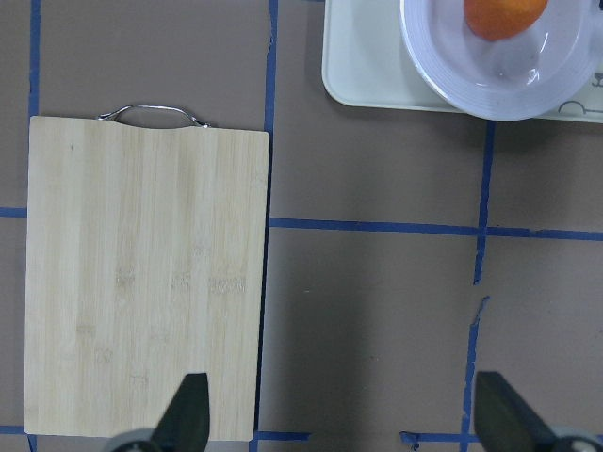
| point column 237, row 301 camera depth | 466 mm. |
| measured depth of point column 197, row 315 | 464 mm. |
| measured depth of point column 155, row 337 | 463 mm. |
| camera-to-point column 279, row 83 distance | 463 mm. |
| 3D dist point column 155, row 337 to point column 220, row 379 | 83 mm. |
